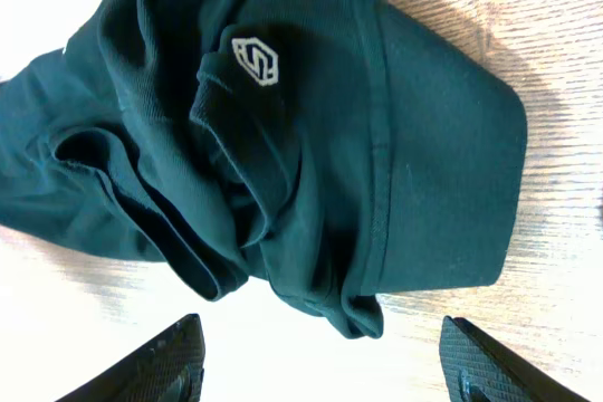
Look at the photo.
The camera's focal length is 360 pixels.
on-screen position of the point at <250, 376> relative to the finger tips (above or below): below
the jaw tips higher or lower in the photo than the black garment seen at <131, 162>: lower
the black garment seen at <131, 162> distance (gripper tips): 0.17m
